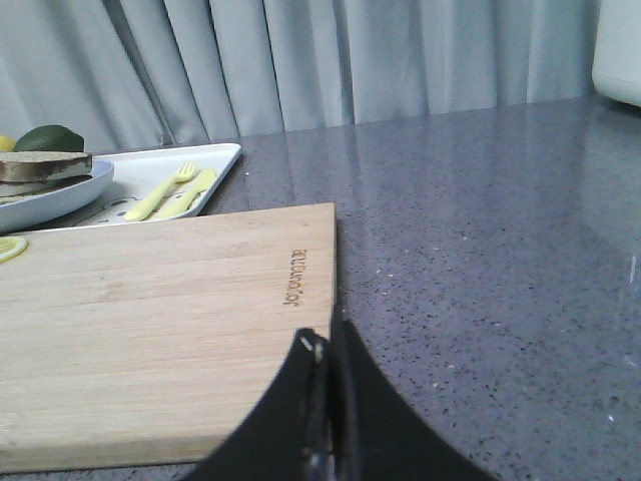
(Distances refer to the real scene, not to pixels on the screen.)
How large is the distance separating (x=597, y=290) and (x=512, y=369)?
8.9 centimetres

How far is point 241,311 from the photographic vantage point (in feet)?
0.91

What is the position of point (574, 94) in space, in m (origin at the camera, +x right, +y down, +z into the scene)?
(0.366, -0.191, 0.708)

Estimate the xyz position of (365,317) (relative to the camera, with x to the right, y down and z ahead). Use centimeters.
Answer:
(2.7, 5.1, 28.4)

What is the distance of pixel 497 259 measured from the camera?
1.069ft

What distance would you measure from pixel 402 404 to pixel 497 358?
0.587ft

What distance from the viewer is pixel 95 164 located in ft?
1.83

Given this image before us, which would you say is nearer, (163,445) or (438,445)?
(438,445)

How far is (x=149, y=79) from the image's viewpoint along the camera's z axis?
0.74 meters

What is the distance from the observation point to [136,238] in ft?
1.29

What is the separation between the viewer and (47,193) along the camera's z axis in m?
0.44

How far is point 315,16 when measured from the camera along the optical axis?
687 millimetres

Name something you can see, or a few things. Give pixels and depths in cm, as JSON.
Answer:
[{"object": "wooden cutting board", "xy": [161, 321], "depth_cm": 27.7}, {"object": "tray", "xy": [161, 165], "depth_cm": 64.5}]

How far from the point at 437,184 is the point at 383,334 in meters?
0.24

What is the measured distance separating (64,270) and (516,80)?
0.63 m

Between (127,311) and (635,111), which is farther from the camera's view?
(635,111)

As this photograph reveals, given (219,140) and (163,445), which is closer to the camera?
(163,445)

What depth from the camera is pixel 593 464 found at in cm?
18.1
